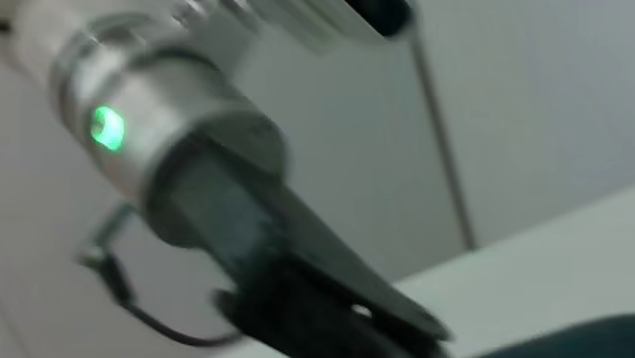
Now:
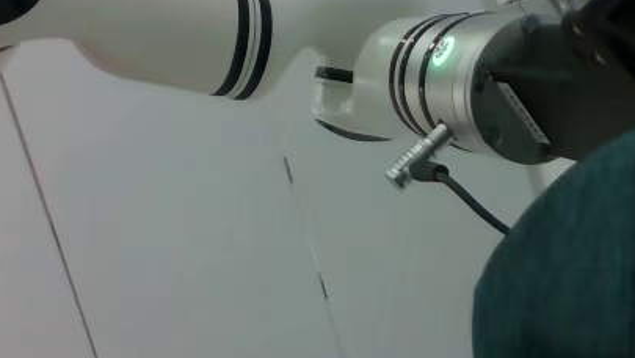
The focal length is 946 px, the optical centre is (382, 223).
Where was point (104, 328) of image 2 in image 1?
out of view
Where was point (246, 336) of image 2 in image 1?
[90, 169]
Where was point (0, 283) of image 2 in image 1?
out of view
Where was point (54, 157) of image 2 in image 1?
out of view
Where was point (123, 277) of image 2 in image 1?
out of view
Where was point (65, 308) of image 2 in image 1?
out of view
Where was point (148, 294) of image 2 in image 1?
out of view
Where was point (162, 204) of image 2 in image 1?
out of view
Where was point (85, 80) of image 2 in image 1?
out of view
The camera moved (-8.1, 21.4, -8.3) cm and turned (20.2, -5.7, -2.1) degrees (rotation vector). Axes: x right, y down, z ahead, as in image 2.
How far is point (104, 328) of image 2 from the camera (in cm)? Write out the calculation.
Same point in image 1: out of view, so can't triangulate
Depth by eye: about 138.7 cm
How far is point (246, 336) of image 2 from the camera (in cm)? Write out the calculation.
Same point in image 1: (90, 169)
Lens distortion: small
Corrected for the turn = (90, 169) rotated by (-20.2, 5.7, 2.1) degrees = (177, 499)
Parallax in y = 499 - 336 = 163 px
Pixels from centre = 499 - 223 = 276 px
Depth = (focal length * move down - pixels from centre * move ahead) / parallax = (946 * 21.4 - 276 * (-8.3)) / 163 = (20244.4 - (-2290.8)) / 163 = 22535.2 / 163 = 138.3 cm
